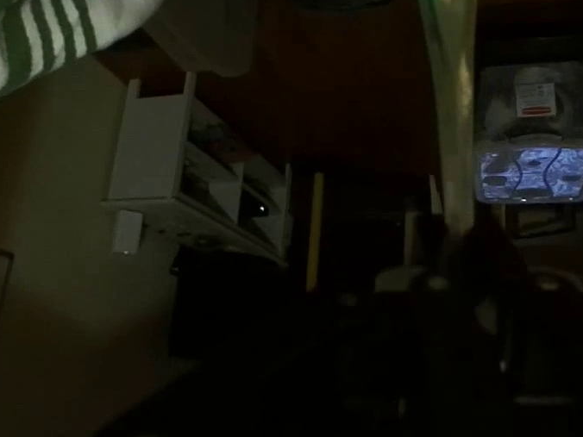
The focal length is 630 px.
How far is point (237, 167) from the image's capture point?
3.109 meters

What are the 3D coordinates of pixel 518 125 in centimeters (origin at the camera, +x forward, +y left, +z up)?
(155.3, -57.5, 23.6)

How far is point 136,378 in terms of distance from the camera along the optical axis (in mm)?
2880

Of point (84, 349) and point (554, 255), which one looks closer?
point (84, 349)

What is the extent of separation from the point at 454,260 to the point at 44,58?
0.841ft

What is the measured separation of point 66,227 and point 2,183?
0.341 meters

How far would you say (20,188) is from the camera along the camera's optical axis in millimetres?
2275

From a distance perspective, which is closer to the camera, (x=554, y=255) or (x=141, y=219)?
(x=141, y=219)

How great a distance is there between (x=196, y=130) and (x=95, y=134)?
44.4cm

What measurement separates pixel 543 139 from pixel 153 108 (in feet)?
5.798

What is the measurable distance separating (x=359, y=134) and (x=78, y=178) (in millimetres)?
1308

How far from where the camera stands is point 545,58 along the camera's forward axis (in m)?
1.576

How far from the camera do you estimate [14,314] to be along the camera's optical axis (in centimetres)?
225.2

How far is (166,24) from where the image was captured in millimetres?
1163

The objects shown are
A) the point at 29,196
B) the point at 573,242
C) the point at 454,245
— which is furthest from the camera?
the point at 573,242

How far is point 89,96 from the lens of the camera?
261.5cm

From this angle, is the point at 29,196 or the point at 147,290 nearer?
the point at 29,196

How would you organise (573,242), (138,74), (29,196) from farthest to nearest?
(573,242) > (138,74) > (29,196)

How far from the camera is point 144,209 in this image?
267.7 cm

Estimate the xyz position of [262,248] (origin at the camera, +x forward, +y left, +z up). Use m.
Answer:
(3.239, 0.142, -0.151)

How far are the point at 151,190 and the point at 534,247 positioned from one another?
7.890 ft

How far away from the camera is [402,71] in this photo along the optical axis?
2412mm

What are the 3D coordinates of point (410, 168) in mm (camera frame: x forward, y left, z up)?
(3479, -668, 280)
